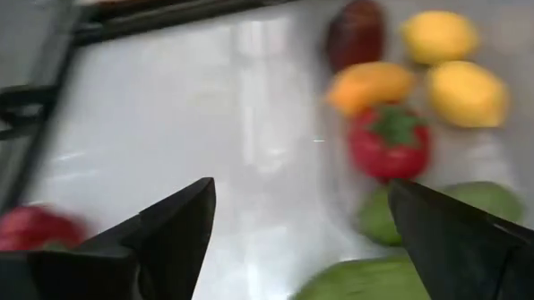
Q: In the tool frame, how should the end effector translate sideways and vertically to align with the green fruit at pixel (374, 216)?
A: 6 centimeters to the right; 7 centimeters down
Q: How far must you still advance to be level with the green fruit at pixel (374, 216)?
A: approximately 8 centimeters
